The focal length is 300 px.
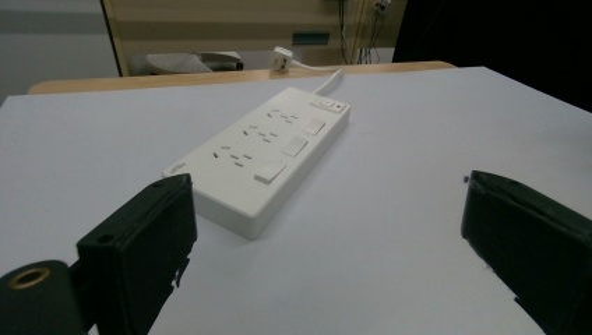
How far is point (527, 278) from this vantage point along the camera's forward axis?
7.0cm

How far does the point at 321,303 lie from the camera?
0.189 metres

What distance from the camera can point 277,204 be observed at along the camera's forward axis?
23.8 cm

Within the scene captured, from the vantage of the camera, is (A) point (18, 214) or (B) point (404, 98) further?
(B) point (404, 98)

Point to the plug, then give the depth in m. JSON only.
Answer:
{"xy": [282, 55], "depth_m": 0.525}

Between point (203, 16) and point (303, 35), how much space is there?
487 millimetres

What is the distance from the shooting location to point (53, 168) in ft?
0.854

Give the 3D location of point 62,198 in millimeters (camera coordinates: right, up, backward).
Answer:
(-182, -24, -234)

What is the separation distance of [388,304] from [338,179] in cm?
12.5

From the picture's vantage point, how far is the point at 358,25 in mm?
1576

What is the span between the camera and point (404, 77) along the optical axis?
0.533 meters

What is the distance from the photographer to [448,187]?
29.7cm

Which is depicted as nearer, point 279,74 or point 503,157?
point 503,157

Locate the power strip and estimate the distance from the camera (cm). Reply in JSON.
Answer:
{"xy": [270, 158], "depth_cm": 26.2}

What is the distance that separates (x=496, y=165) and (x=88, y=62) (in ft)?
4.660

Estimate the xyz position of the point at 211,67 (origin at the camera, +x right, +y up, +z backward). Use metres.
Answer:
(-0.558, 0.659, -1.991)

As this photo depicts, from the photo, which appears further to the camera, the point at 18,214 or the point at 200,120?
the point at 200,120

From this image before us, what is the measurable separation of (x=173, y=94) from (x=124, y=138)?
0.357 ft

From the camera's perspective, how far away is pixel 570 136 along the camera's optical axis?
0.419 meters

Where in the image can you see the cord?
(334, 78)
